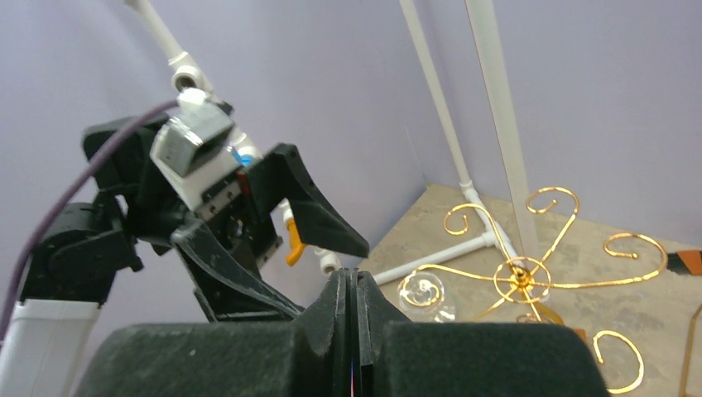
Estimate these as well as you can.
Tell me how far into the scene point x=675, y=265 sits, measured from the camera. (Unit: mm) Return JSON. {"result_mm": 631}
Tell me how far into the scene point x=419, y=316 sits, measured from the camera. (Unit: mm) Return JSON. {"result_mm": 384}
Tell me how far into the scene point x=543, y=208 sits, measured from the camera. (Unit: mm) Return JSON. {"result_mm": 837}
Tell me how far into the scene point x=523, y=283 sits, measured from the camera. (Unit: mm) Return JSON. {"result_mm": 385}
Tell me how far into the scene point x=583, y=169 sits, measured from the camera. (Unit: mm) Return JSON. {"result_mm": 701}
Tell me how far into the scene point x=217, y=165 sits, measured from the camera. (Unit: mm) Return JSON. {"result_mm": 270}
